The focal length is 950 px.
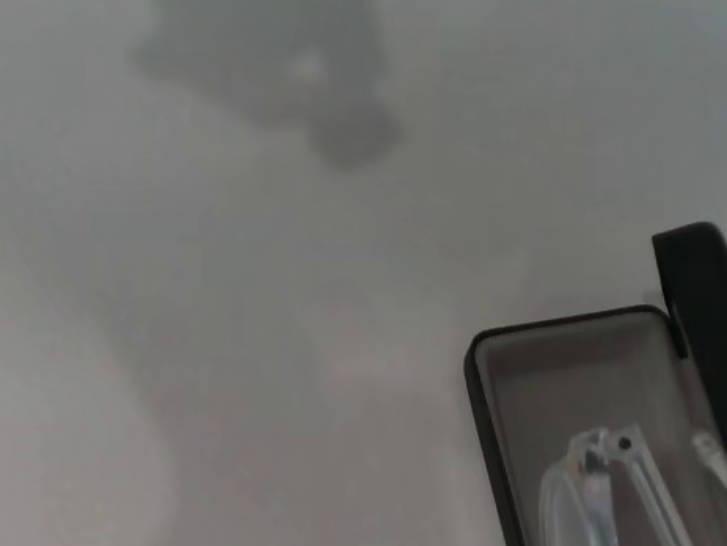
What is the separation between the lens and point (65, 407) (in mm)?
299

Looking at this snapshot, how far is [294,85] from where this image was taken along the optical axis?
0.356 m

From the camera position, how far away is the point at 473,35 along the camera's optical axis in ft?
1.222

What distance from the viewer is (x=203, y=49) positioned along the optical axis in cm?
36.0

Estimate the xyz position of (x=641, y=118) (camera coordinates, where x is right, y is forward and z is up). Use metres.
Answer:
(0.106, 0.362, 0.059)

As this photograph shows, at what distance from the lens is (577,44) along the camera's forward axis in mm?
374

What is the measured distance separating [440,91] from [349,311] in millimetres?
97

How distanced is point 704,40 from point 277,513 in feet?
0.820

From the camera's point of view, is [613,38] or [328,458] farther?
[613,38]

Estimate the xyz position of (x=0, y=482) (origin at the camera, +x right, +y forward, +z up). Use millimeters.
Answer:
(-108, 288, -62)

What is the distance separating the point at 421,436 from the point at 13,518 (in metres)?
0.124

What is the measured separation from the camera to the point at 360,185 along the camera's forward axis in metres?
0.340

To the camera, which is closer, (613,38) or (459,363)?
(459,363)

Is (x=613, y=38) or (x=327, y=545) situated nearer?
(x=327, y=545)

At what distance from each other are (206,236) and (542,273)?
0.383 feet

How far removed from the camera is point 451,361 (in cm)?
31.4

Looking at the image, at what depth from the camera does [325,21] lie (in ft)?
1.214

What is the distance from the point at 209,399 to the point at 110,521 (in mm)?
46

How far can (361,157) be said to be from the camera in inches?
13.58

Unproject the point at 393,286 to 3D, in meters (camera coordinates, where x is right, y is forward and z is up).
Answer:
(0.010, 0.324, -0.005)

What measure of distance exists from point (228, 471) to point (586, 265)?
141 millimetres
